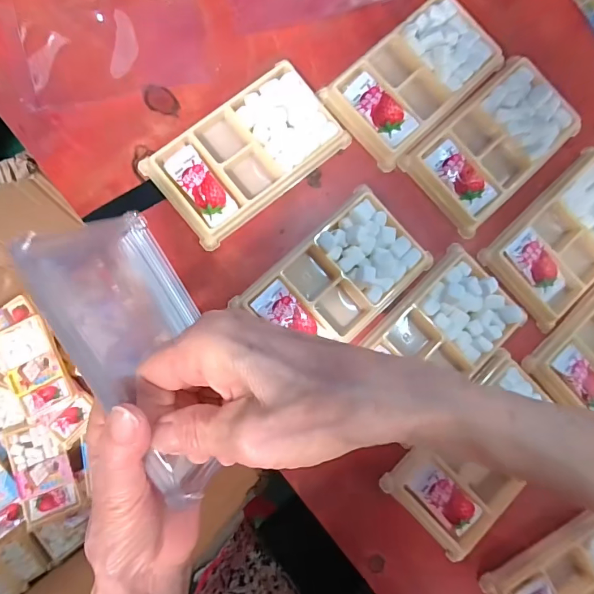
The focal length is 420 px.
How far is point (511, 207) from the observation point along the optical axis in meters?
0.349

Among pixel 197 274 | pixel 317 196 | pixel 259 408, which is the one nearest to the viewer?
pixel 259 408

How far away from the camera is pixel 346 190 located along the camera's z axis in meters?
0.329

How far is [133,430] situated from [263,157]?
0.217 meters

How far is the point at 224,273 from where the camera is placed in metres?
0.296

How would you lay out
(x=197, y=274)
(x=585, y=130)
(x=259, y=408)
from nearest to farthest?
(x=259, y=408)
(x=197, y=274)
(x=585, y=130)

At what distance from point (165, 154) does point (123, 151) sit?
3.3 cm

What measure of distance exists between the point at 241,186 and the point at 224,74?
0.282 ft

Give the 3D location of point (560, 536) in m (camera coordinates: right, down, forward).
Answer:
(0.191, 0.177, 0.318)

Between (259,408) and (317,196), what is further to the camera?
(317,196)

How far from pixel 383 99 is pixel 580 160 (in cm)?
17.0

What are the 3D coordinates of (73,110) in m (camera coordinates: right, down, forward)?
(-0.162, -0.133, 0.296)

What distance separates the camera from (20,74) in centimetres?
29.0

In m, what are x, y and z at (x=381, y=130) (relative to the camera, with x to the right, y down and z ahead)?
(0.060, -0.122, 0.328)

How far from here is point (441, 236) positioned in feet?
1.133

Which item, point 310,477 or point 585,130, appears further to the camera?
point 585,130

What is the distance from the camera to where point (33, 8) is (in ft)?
0.989

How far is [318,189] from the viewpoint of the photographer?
323 millimetres

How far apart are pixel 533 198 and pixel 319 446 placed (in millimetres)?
304

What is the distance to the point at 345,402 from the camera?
0.147 metres

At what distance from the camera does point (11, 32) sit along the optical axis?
293mm

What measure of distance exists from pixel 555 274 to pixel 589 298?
0.034 metres
